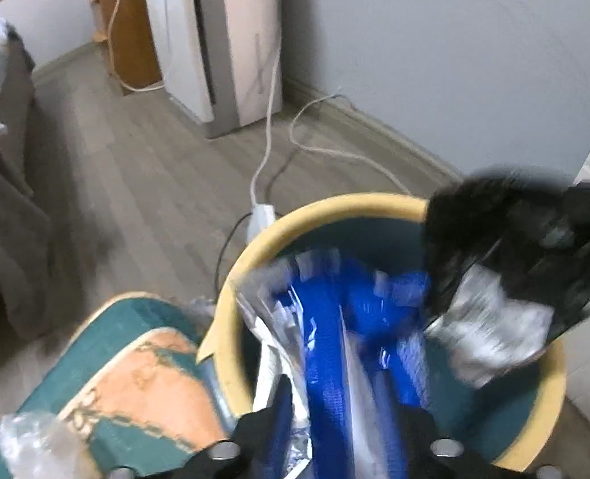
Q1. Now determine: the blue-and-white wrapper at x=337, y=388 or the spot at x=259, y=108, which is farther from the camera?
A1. the spot at x=259, y=108

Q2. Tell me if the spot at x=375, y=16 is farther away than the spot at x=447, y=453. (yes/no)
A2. yes

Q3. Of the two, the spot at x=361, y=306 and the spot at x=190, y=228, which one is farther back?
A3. the spot at x=190, y=228

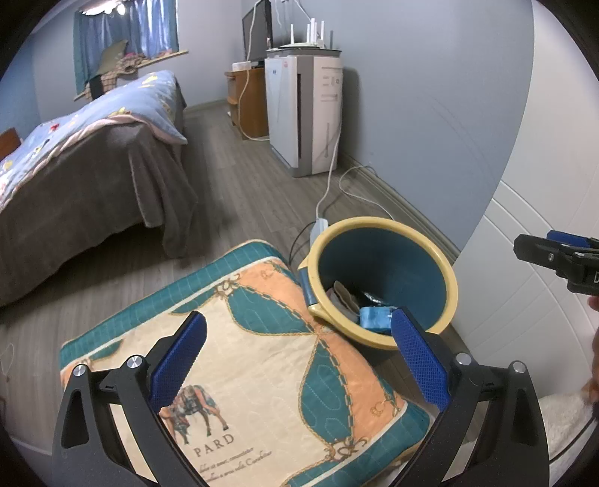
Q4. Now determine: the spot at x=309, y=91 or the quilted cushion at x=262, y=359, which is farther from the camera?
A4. the spot at x=309, y=91

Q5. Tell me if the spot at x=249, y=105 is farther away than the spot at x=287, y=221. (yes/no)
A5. yes

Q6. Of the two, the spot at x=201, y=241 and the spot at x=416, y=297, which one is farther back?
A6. the spot at x=201, y=241

